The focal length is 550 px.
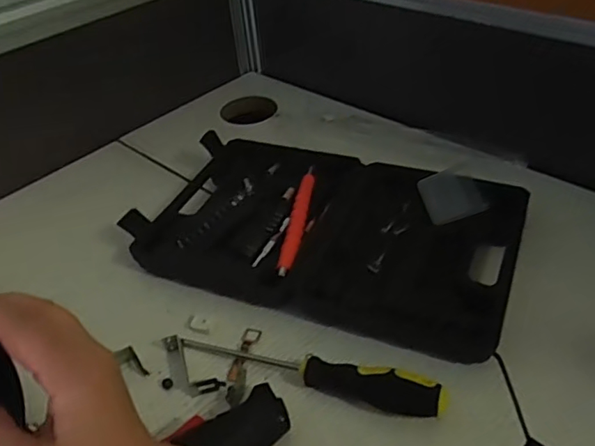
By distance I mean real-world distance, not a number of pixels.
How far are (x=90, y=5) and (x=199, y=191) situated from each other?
28.8cm

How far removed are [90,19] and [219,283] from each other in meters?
0.404

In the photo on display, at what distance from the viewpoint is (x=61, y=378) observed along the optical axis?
0.816 feet

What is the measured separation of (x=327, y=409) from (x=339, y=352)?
0.051 m

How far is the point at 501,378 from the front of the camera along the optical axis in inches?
16.33

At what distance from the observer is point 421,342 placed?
1.445 ft

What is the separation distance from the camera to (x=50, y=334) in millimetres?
261

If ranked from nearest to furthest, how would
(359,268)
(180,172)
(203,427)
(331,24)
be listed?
(203,427) → (359,268) → (180,172) → (331,24)

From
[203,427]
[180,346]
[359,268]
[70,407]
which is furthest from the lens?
[359,268]

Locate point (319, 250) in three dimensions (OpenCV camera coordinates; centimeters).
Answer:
(2.0, 2.5, 51.3)

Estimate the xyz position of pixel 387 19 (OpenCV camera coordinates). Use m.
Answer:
(0.155, -0.352, 0.961)

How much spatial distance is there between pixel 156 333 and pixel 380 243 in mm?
221

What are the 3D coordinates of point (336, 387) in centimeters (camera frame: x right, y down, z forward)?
(2.9, 12.2, 41.3)

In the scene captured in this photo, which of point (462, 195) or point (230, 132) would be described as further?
point (230, 132)

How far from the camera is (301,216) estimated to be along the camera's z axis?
551 millimetres

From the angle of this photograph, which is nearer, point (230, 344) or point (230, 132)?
point (230, 344)

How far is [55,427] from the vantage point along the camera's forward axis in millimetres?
244

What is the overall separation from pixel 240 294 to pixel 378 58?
0.673 metres

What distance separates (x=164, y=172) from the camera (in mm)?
663

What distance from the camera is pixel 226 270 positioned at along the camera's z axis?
51.7 centimetres

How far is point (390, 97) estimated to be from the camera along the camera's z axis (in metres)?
1.052

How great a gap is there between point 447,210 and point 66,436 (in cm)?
39.8

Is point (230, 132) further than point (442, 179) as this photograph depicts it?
Yes
